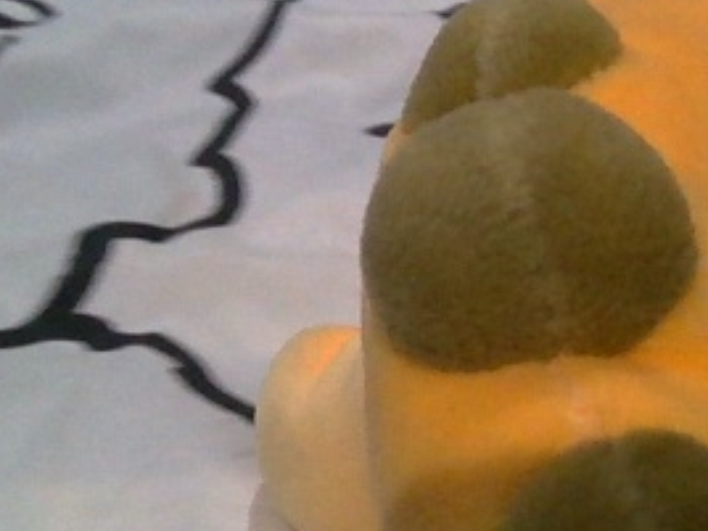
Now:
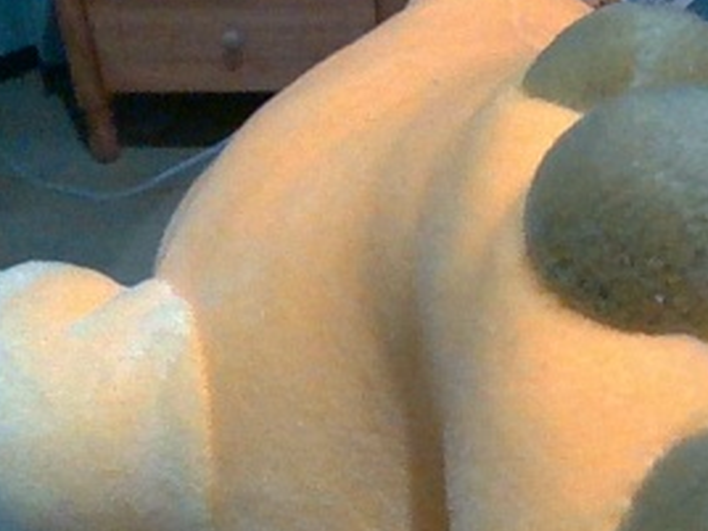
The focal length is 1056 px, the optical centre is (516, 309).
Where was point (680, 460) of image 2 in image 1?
moved
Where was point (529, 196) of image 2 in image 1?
moved
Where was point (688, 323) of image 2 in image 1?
moved
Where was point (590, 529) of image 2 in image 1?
moved
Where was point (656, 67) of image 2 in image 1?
moved
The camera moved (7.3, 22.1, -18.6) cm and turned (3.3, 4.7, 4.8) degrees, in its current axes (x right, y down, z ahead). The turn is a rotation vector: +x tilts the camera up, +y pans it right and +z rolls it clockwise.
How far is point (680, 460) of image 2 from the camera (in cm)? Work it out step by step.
Same point in image 1: it moved, so can't triangulate
Estimated depth ≈ 6.3 cm
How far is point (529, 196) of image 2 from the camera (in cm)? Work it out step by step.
Same point in image 1: it moved, so can't triangulate
Estimated depth ≈ 7.1 cm
